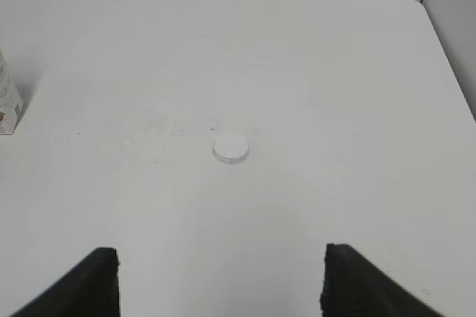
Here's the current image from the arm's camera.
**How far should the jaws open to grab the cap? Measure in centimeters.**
3.9cm

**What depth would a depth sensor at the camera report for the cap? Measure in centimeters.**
44.3cm

